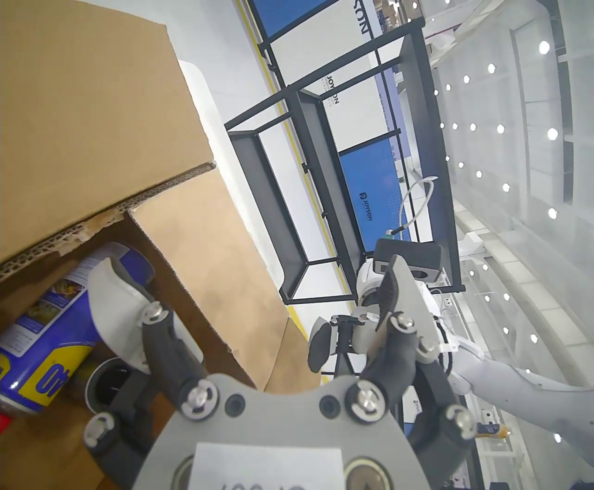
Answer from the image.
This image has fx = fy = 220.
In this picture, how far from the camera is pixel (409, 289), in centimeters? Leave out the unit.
9.8
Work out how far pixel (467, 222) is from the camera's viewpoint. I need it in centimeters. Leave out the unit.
491.5
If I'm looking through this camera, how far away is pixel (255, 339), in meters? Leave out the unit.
0.242
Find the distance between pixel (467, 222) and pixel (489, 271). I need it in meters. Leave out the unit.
1.178
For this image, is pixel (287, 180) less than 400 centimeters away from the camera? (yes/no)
yes
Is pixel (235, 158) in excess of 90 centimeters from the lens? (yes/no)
no
